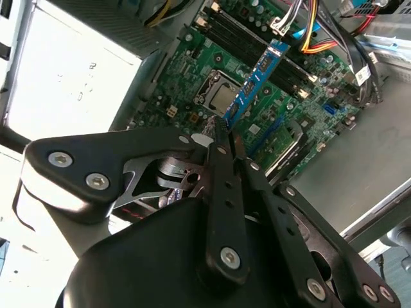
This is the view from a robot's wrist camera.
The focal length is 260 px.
The spot at pixel [273, 30] has a depth from the camera of 281 mm.
The camera is separated from the green board at pixel [187, 77] by 327 mm.
The z-distance from the camera to the power supply at pixel [71, 71] is 188 mm.
Between the spot at pixel [88, 283] and the spot at pixel [333, 14], the one that comes first in depth is the spot at pixel [88, 283].
The distance separating the green board at pixel [187, 77] and the spot at pixel [387, 165] is roughly 250 mm.
The distance separating the power supply at pixel [71, 71] and the spot at pixel [63, 254] is roughly 160 mm.
